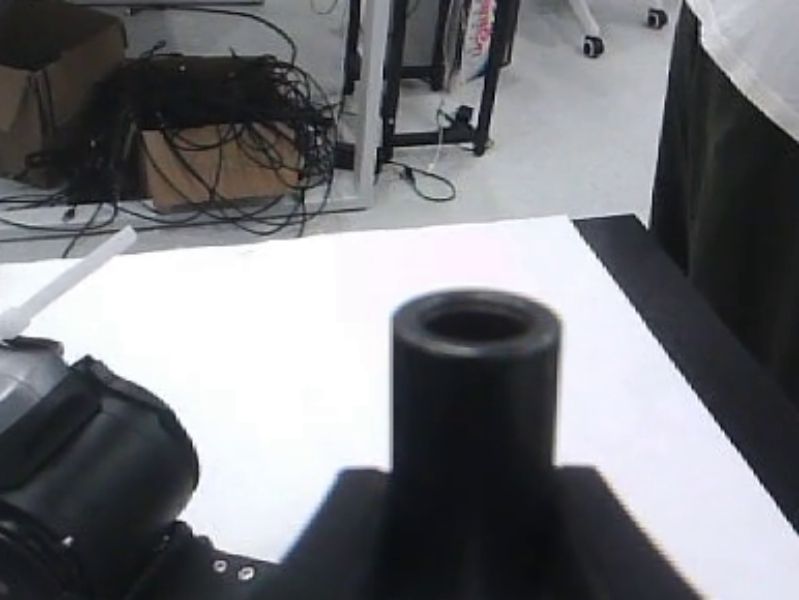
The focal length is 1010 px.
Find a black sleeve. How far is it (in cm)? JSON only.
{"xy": [472, 454], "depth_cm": 10.4}
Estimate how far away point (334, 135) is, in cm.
232.0
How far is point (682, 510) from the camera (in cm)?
69.0
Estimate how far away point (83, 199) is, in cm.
207.0
